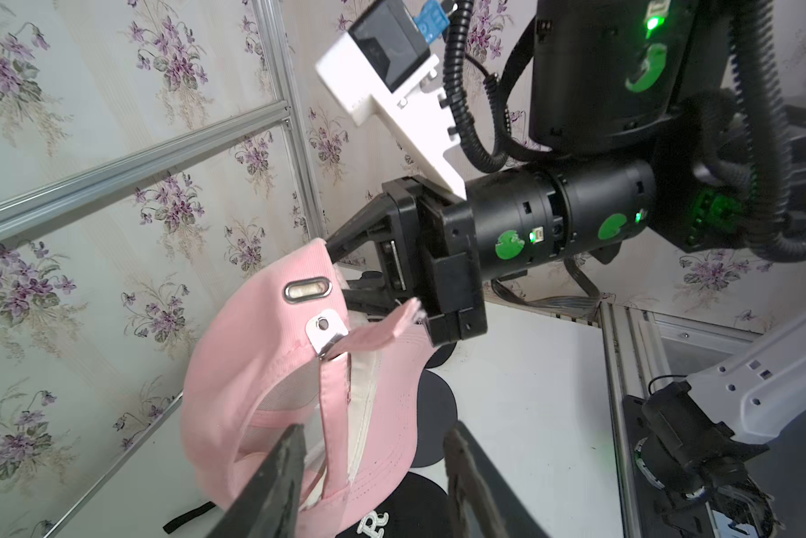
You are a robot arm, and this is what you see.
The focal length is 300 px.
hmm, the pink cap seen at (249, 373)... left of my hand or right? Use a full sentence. Relative to the end effector, the pink cap seen at (249, 373) falls on the left.
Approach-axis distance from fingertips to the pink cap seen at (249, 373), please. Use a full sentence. Ignoring sideways offset, the pink cap seen at (249, 373) is ahead of the fingertips along the gripper's axis by 43 millimeters.
